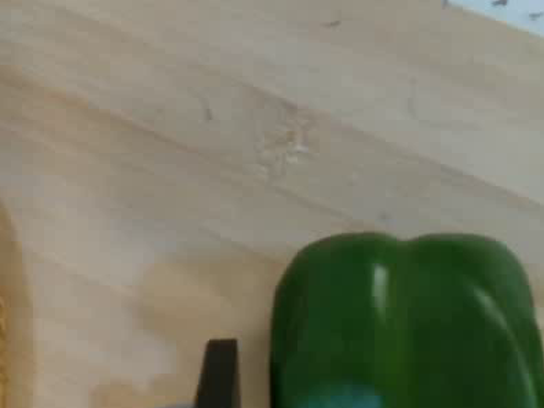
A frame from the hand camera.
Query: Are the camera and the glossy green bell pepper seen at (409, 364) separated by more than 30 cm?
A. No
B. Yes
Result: A.
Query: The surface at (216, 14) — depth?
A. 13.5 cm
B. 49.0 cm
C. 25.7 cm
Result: C.
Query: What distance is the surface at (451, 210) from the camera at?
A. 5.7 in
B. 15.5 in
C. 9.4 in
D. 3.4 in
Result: C.
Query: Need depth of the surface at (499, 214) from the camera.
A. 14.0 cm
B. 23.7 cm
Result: B.
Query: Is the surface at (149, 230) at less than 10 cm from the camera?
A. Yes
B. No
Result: B.
